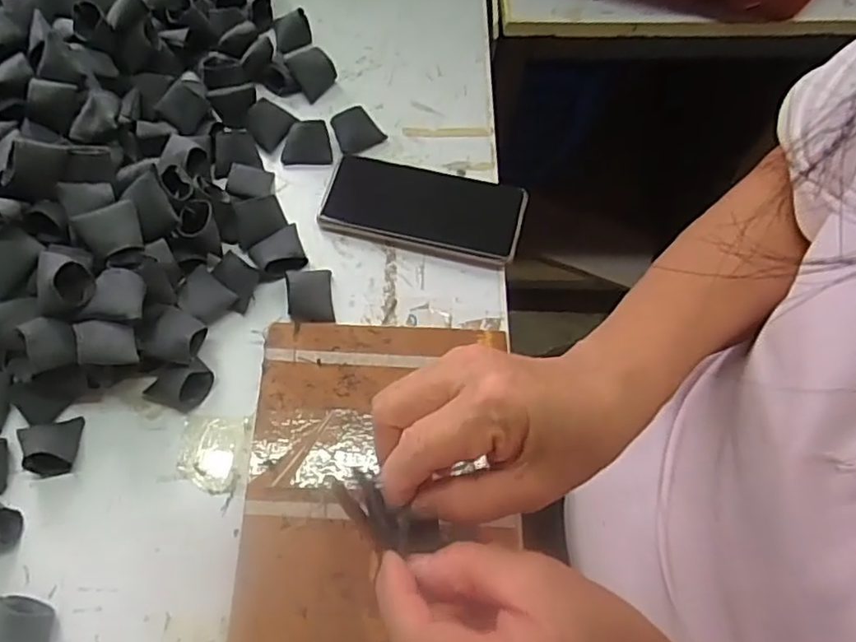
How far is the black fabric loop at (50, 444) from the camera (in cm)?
42.6
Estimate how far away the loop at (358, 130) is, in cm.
54.6
